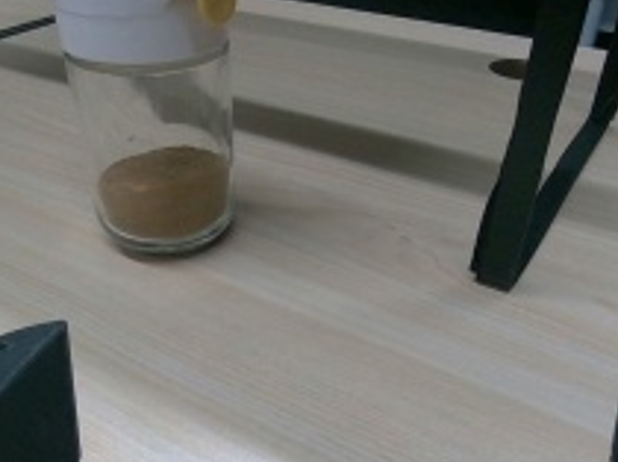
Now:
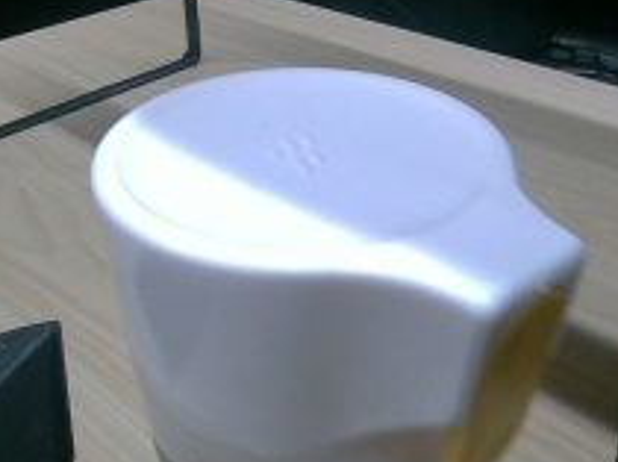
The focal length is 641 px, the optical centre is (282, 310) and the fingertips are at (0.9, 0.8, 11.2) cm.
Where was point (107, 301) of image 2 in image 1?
[28, 142]
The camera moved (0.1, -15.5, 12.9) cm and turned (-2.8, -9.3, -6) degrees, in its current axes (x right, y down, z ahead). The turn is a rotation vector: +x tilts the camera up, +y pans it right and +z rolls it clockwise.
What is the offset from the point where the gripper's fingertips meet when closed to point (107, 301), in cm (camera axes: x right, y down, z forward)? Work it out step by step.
Same point in image 1: (28, 142)
Lens distortion: small
Corrected for the turn = (28, 142) rotated by (2.8, 9.3, 6) degrees = (159, 97)
Shift in y = 97 - 301 = -204 px
Pixels from centre = 97 - 310 = -213 px
Depth = (focal length * move down - pixels from centre * move ahead) / shift = (641 * (-15.5) - (-213) * 12.9) / (-204) = (-9935.5 - (-2747.7)) / (-204) = -7187.8 / (-204) = 35.2 cm
Right of the camera = (x - centre x) * depth / focal length = (107 - 282) * 35.2 / 641 = -9.6 cm
Down from the camera = (y - centre y) * depth / focal length = (301 - 310) * 35.2 / 641 = -0.5 cm
Offset = (right, down, depth) - fingertips = (-9.6, -0.5, 35.2) - (0.9, 0.8, 11.2) = (-10.5, -1.3, 24.0) cm
Between the fingers? no
